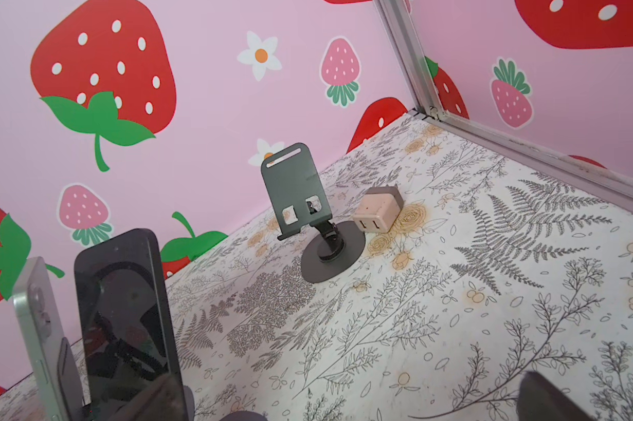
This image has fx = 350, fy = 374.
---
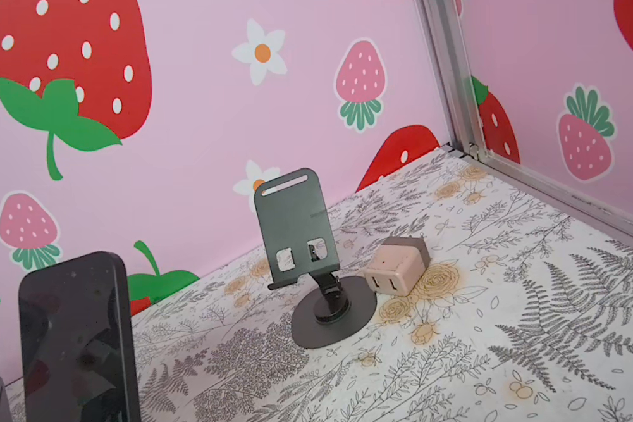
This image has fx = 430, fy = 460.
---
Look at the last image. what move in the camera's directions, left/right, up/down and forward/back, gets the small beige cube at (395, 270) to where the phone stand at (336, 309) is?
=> 4.7 cm left, 3.2 cm down and 2.8 cm forward
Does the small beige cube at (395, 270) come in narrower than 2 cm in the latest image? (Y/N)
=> N
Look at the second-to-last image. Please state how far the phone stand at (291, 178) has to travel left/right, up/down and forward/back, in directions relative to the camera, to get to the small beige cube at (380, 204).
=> 9.3 cm right, 2.5 cm down and 1.2 cm forward
